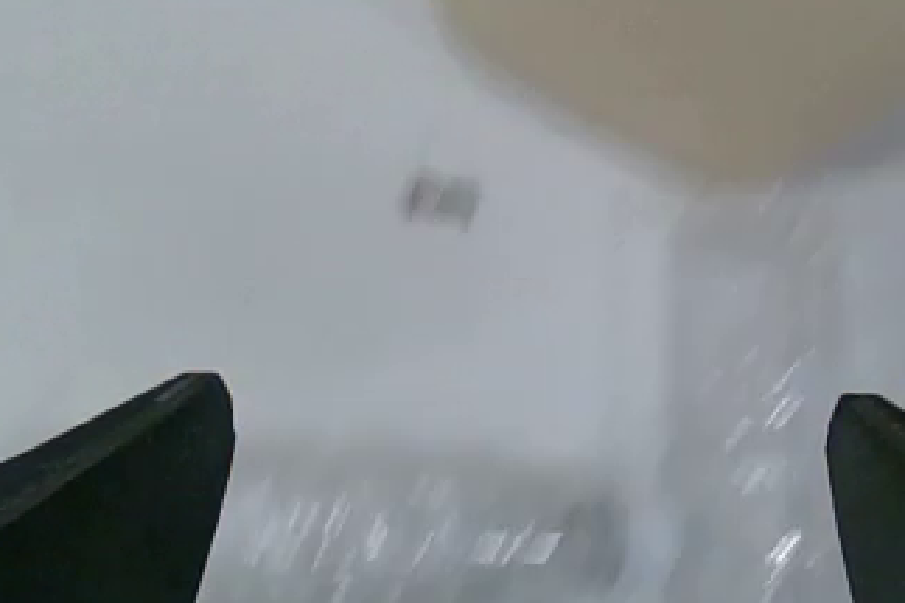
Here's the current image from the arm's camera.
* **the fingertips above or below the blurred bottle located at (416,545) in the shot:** above
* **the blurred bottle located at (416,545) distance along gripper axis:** 9.1 cm
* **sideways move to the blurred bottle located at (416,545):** 4.7 cm to the left
